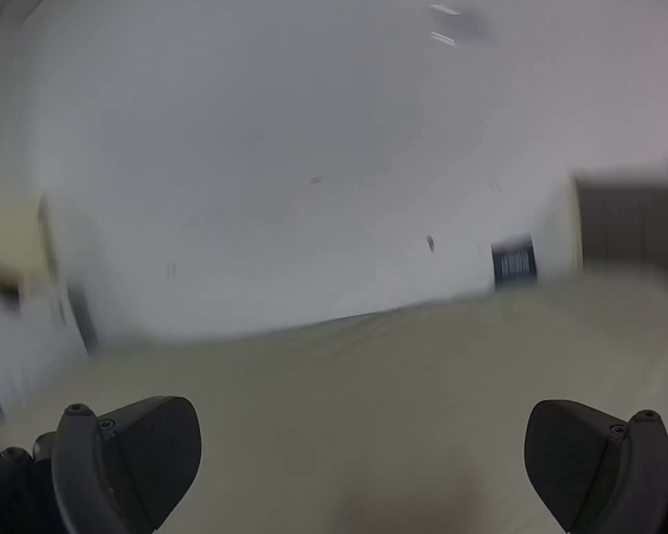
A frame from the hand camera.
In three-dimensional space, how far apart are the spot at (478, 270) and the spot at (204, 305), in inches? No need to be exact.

Approximately 40 in.

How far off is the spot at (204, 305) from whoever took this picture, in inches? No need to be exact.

Approximately 43 in.

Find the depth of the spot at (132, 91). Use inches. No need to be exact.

Approximately 37 in.

